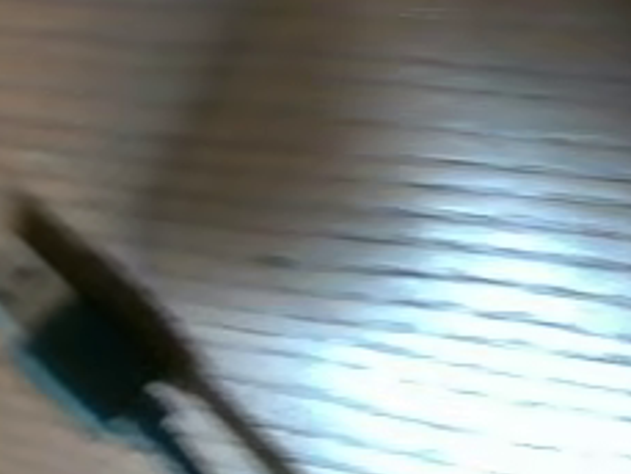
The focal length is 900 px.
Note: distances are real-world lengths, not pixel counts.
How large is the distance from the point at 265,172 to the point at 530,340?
0.037 meters

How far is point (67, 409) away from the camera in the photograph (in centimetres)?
12.0

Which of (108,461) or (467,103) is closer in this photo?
(467,103)

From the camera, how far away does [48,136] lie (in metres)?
0.119

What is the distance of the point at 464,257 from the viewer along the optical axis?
0.104 meters

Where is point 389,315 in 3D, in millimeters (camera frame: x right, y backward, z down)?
(9, -110, 10)

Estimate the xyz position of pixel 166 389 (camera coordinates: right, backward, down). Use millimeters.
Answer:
(-21, -128, 22)

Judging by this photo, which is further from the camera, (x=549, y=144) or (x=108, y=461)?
(x=108, y=461)

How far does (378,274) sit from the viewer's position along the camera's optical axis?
109 millimetres

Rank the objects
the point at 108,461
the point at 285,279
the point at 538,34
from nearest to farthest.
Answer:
the point at 538,34, the point at 285,279, the point at 108,461

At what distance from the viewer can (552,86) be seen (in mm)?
94

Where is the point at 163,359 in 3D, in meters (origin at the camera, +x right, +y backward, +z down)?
(-0.021, -0.126, 0.017)

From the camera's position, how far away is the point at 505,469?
0.112 m

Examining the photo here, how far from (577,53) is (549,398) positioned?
41mm

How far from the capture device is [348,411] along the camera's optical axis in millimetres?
118

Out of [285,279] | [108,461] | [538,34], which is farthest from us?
[108,461]

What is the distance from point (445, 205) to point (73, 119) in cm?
5.0

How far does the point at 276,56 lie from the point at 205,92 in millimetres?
11

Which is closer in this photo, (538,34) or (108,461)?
(538,34)

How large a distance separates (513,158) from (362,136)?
0.017 meters

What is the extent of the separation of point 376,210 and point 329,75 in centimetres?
1.7

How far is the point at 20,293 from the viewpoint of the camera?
0.124 m

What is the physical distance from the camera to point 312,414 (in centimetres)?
12.0
